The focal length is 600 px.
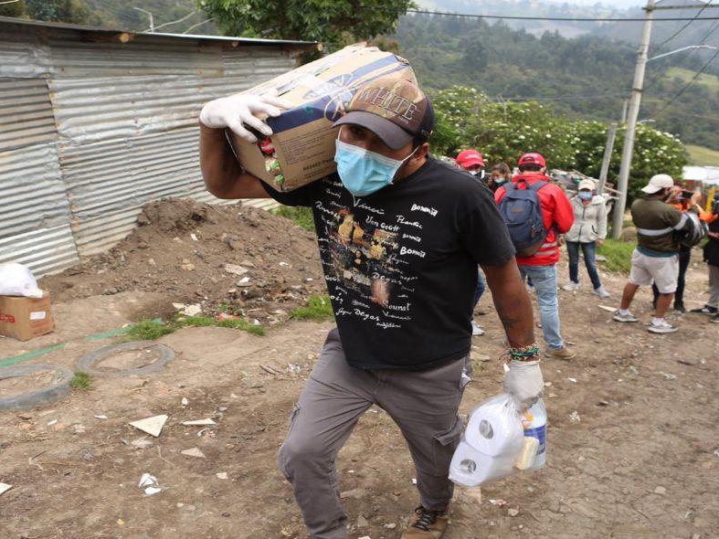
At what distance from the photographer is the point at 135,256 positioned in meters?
7.19

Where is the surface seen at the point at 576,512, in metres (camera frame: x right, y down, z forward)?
(1.13, 1.27, 3.08)

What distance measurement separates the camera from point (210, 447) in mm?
3552

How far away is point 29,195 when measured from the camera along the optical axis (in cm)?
645

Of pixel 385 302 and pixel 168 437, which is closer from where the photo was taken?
pixel 385 302

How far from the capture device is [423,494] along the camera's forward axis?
271 centimetres

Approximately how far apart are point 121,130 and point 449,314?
253 inches

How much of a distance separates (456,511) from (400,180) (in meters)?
1.80

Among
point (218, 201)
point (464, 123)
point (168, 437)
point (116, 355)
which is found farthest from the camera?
point (464, 123)

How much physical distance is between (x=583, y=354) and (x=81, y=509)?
4653 mm

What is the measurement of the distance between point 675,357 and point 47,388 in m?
5.58

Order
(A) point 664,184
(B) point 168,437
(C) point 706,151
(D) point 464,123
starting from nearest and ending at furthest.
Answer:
(B) point 168,437 < (A) point 664,184 < (D) point 464,123 < (C) point 706,151

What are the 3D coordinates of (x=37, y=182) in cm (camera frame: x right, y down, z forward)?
(-344, -94, 653)

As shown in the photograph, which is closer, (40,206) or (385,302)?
(385,302)

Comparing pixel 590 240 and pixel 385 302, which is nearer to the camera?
pixel 385 302

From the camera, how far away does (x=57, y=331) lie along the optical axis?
5.37 meters

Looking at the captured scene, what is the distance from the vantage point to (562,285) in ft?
29.4

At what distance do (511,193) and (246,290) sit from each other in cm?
305

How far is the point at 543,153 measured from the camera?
75.8 ft

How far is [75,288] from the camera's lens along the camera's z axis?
20.8ft

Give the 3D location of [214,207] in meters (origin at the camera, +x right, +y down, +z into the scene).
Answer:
(-2.01, -0.85, 8.36)

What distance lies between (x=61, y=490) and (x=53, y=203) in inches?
179

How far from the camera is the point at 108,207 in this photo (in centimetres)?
735
